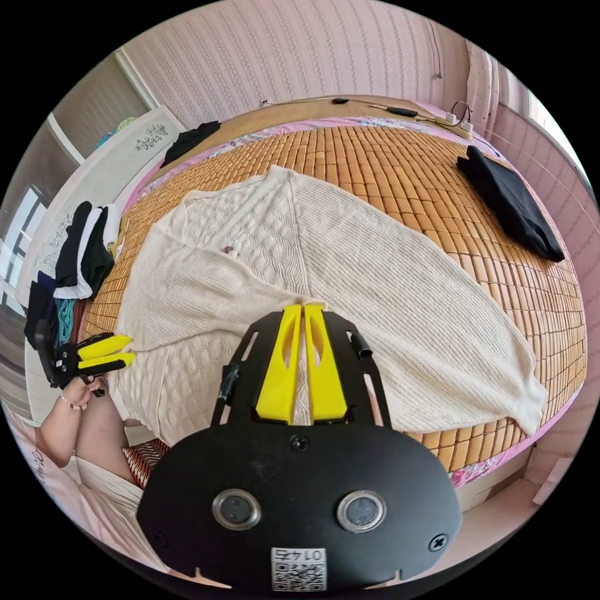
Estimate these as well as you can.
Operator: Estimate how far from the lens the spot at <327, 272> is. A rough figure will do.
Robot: 22 cm or so.
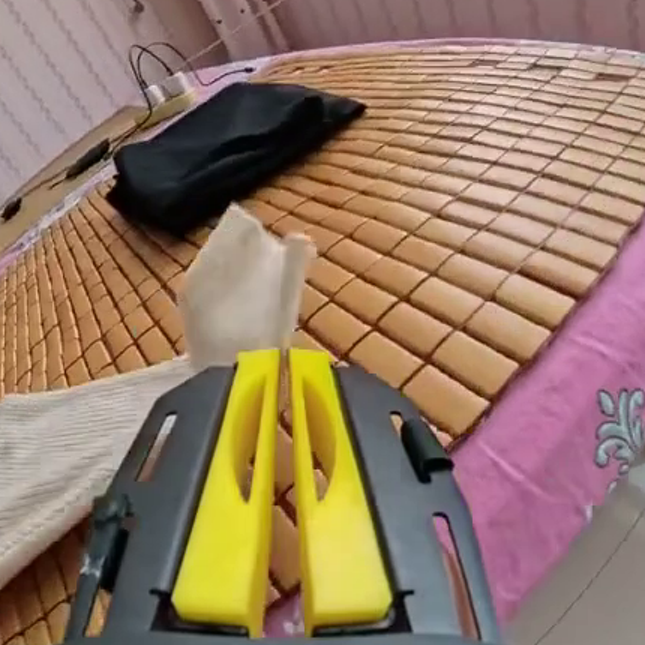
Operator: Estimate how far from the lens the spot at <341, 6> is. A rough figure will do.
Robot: 151 cm or so.
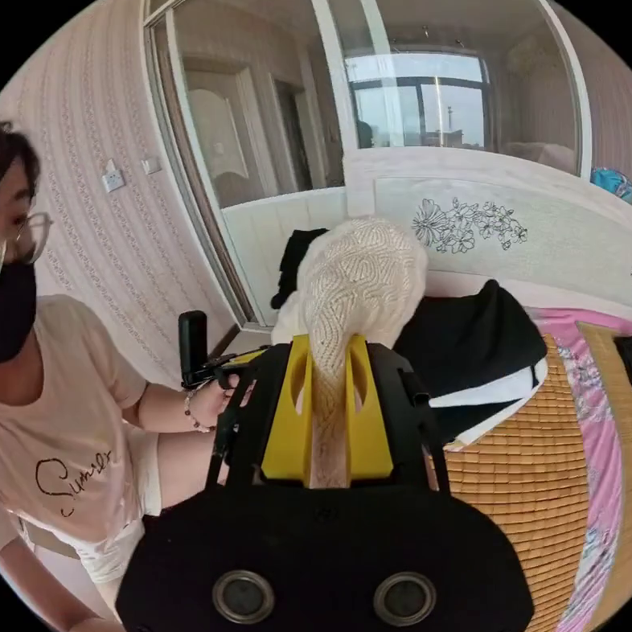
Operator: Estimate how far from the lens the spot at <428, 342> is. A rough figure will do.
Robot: 38 cm or so.
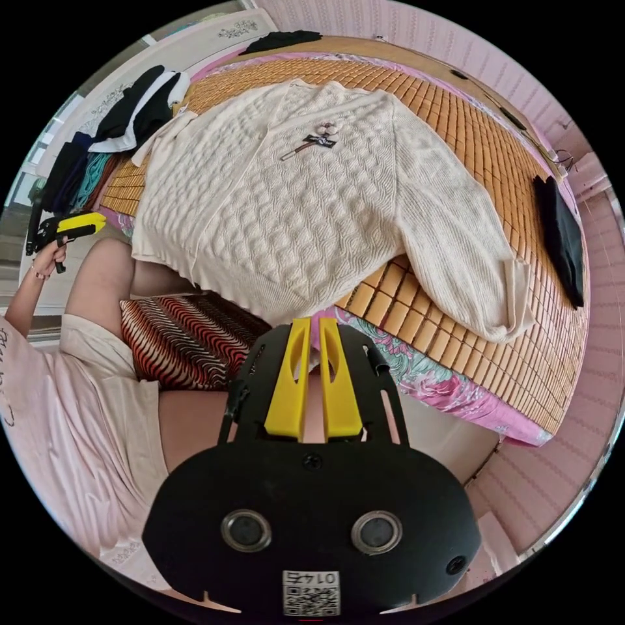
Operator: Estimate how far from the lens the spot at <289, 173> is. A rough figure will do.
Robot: 24 cm or so.
